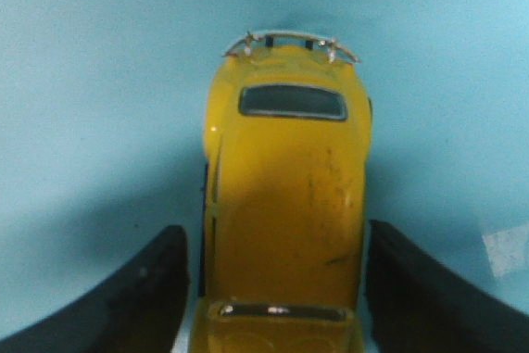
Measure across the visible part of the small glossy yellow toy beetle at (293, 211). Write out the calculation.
True span ≈ 3.7 cm
Opposite edges: (205, 209), (362, 214)
Apparent span = sqrt((362 - 205)^2 + (214 - 209)^2) = 157 px
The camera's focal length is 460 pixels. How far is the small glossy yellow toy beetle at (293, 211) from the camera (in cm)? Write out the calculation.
Distance = focal length * true span / apparent span = 460 * 3.7 / 157 = 10.8 cm
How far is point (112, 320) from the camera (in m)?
0.090
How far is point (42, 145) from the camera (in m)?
0.141
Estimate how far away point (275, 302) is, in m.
0.100
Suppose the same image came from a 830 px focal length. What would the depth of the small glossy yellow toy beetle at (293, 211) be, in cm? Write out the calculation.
Distance = focal length * true span / apparent span = 830 * 3.7 / 157 = 19.6 cm
